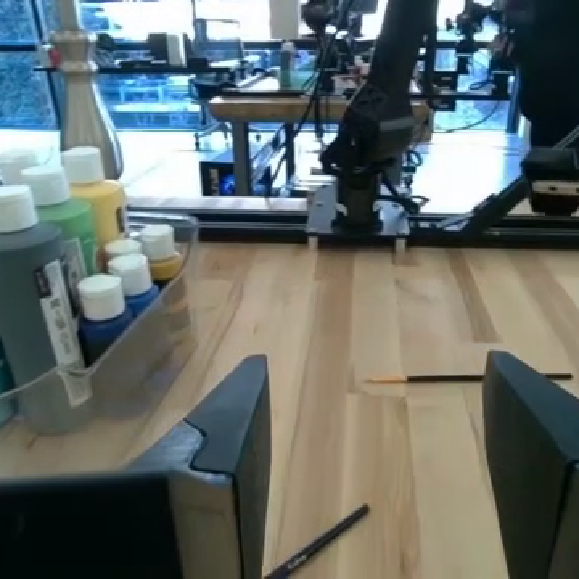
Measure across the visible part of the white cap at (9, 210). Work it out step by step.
Real span ≈ 2.7 cm
Endpoints: (4, 185), (13, 230)
Span in pixels = √((13 − 4)² + (230 − 185)²) = 46 px
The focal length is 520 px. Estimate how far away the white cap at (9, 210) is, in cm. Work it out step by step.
Distance = focal length × real span / span in pixels = 520 × 2.7 / 46 = 30.5 cm
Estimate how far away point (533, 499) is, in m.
0.074
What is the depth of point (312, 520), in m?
0.296
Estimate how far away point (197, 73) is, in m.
3.468
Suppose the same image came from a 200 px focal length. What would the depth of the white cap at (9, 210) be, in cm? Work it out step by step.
Distance = focal length × real span / span in pixels = 200 × 2.7 / 46 = 11.7 cm
